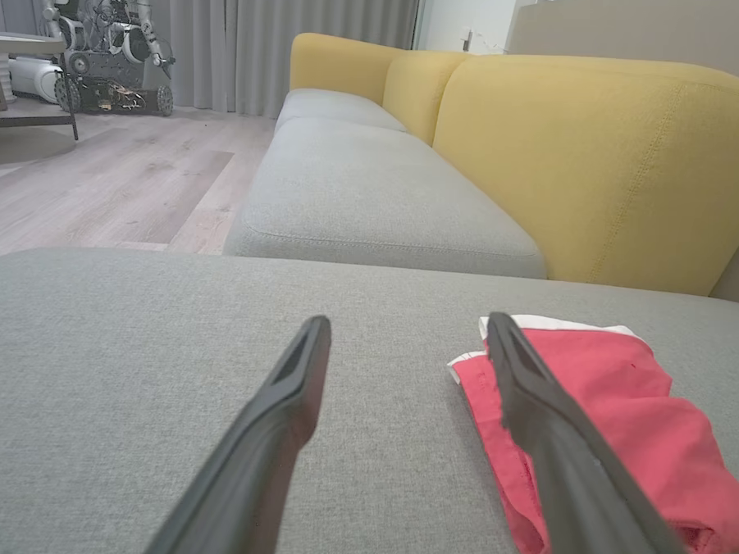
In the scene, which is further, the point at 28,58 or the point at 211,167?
the point at 28,58

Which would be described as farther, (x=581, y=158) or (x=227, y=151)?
(x=227, y=151)

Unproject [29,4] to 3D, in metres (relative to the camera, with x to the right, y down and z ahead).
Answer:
(-2.398, -1.925, 2.944)

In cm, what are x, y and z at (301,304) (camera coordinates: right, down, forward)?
(-6.1, 2.5, 37.2)

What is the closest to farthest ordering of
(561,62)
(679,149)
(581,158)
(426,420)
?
(426,420), (679,149), (581,158), (561,62)

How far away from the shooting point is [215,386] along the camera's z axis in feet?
0.895

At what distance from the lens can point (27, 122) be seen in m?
1.925

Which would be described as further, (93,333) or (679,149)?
(679,149)

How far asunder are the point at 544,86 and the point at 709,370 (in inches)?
28.27

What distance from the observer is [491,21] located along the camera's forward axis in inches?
71.97

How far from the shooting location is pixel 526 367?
0.081 m

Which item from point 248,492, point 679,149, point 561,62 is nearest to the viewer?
point 248,492

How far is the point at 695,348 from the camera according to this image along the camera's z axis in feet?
1.252

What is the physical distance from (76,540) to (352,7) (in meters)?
3.740

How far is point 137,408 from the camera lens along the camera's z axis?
25.2 centimetres

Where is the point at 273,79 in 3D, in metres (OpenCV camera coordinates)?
(-0.770, -1.610, 3.372)

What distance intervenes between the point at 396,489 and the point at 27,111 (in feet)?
10.778

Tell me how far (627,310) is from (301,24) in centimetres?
351.2

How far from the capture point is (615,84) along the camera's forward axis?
65.9 cm

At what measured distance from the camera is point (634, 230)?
0.619m

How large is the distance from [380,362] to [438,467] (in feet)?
0.311

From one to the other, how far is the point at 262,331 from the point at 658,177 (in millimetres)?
618

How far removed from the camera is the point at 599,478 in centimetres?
5.7
